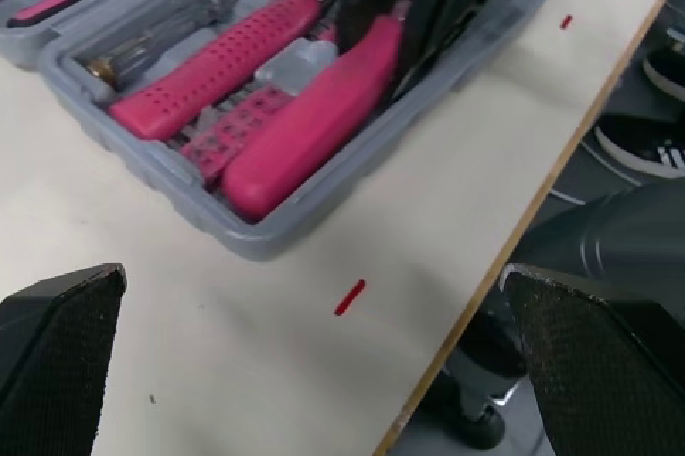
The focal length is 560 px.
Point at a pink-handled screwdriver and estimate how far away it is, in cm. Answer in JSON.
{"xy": [171, 102], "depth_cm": 20.0}
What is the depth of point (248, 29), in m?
0.219
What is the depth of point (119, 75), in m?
0.213
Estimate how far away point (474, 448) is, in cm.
76.9
